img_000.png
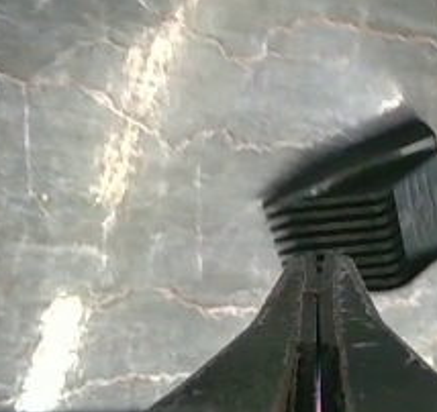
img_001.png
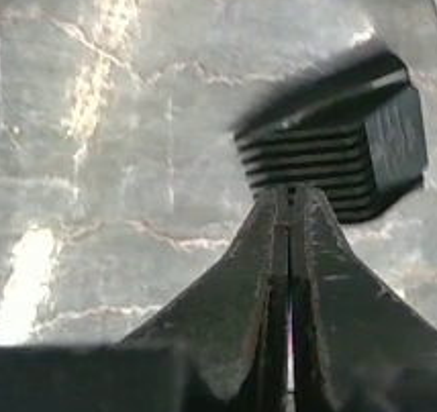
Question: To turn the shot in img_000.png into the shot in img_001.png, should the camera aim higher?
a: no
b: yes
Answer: a: no

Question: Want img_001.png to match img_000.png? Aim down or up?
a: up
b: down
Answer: a: up

